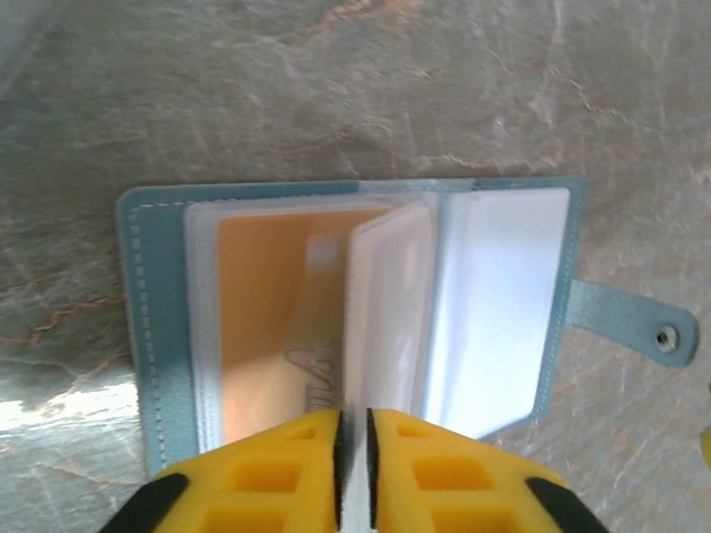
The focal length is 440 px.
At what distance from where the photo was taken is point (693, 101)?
200mm

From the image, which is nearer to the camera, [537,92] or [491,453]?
[491,453]

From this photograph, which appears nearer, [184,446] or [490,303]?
[184,446]

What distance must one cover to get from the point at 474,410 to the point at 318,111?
120mm

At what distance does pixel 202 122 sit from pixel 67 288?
0.150 ft

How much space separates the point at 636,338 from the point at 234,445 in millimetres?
149

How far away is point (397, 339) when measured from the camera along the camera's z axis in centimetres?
12.9

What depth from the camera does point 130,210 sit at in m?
0.094

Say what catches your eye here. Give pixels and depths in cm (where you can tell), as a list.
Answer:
- clear sleeve (389, 312)
- orange card (268, 323): 10.7 cm

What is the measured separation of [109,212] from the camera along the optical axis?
9.2 centimetres

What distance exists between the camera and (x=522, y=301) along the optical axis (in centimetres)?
16.0

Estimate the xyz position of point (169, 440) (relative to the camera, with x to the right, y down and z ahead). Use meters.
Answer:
(-0.046, 0.044, 0.111)

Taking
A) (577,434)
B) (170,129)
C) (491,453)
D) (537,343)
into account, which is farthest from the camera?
(577,434)

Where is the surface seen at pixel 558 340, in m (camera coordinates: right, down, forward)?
(0.086, 0.030, 0.179)

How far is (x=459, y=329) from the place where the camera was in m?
0.146

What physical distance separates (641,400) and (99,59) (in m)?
0.314

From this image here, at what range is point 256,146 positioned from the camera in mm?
104

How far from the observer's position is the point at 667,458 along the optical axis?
31.8 cm
